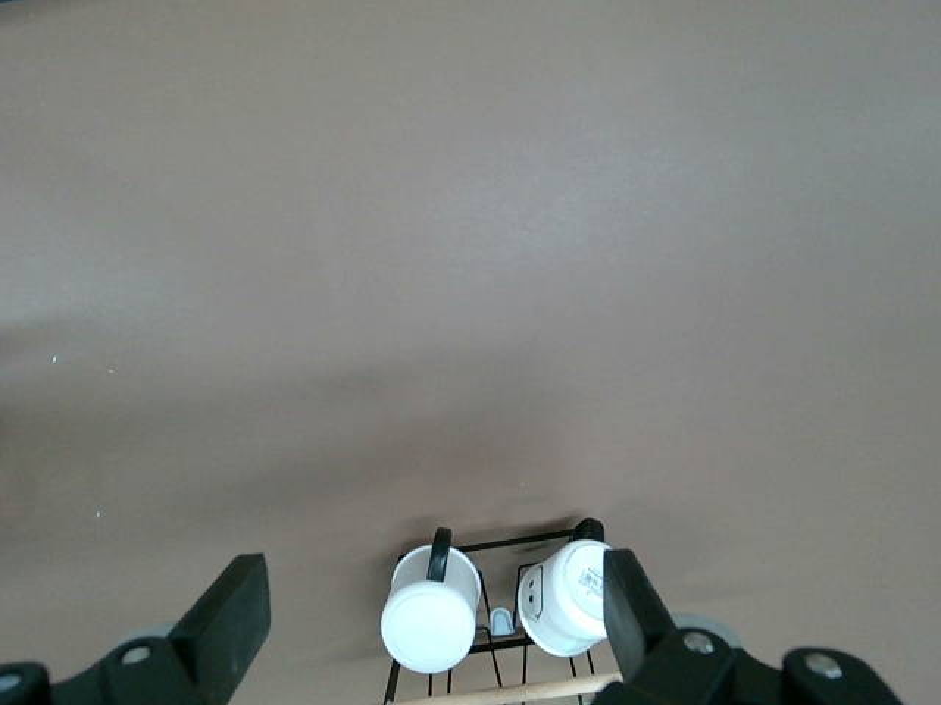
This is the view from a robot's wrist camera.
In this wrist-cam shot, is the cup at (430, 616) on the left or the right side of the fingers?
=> Left
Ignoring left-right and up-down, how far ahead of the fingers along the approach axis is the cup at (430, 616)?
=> About 13.1 inches
